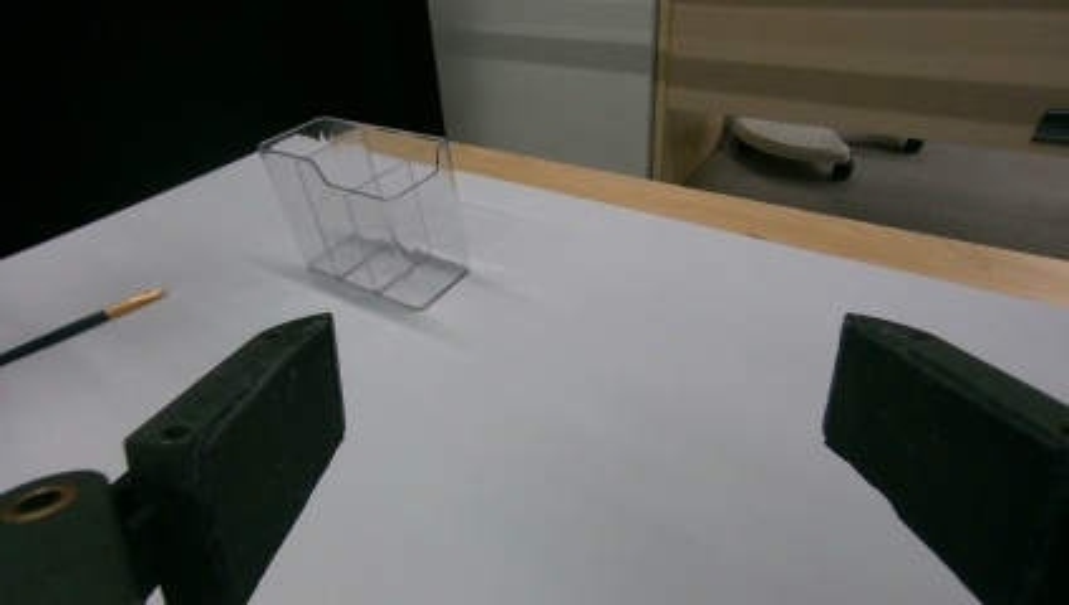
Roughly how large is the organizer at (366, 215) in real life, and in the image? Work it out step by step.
Actual span ≈ 15.2 cm
Edges: (340, 118), (420, 309)
Span in pixels = √((420 − 340)² + (309 − 118)²) = 207 px
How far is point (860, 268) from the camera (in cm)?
37.0
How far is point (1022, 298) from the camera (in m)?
0.333
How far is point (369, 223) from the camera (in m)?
0.342
